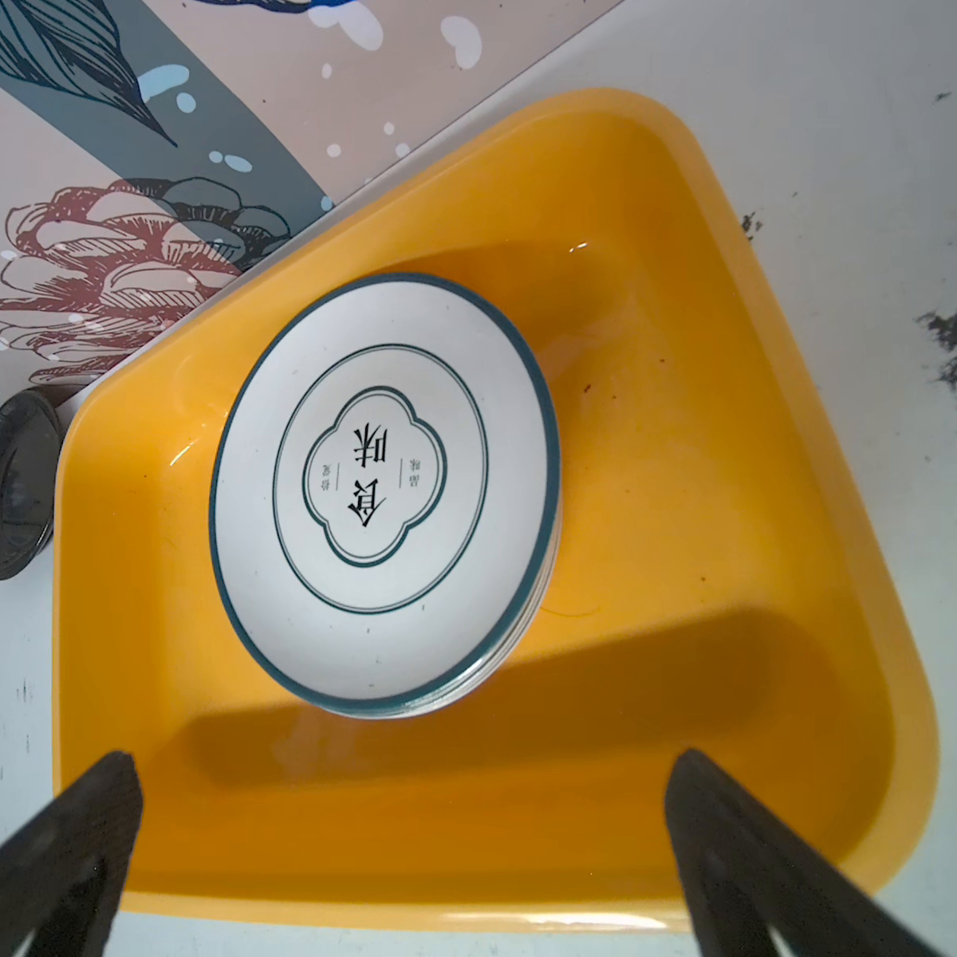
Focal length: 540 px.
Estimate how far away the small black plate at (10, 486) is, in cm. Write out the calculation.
True span ≈ 14.8 cm
Opposite edges: (1, 579), (22, 392)
Span in pixels = √((22 - 1)² + (579 - 392)²) = 188 px
Depth = focal length · true span / span in pixels = 540 · 14.8 / 188 = 42.5 cm
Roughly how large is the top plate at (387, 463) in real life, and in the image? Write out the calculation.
True span ≈ 17.9 cm
Opposite edges: (308, 700), (461, 287)
Span in pixels = √((461 - 308)² + (700 - 287)²) = 440 px
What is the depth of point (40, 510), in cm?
44.5
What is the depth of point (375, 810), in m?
0.25
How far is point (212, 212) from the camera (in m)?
0.35
